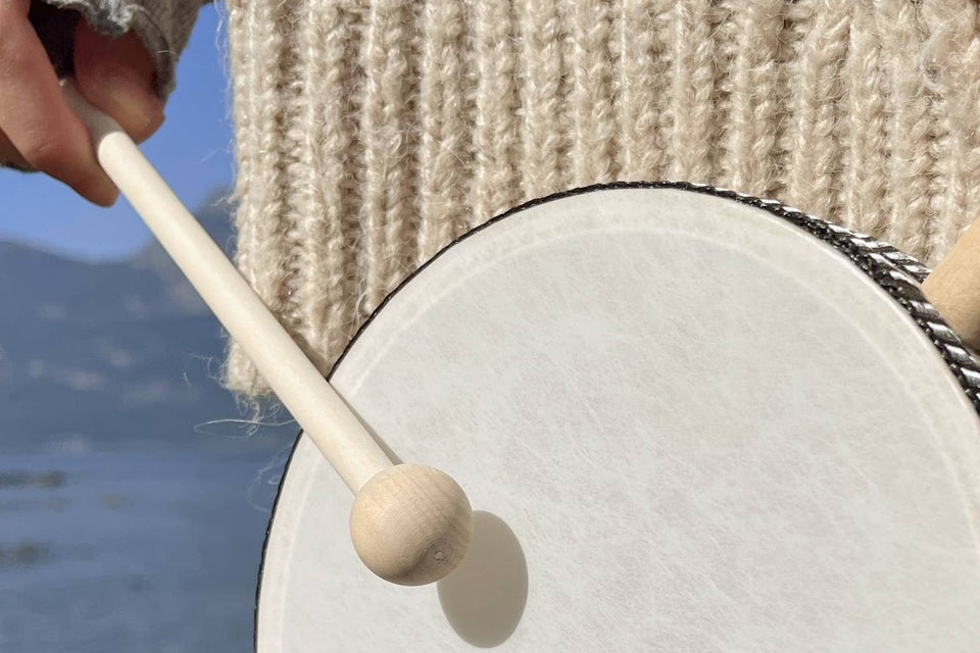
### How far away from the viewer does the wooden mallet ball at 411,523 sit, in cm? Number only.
32.5

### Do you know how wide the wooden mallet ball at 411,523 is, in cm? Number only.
2.0

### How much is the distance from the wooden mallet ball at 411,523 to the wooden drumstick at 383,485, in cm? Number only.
0.9

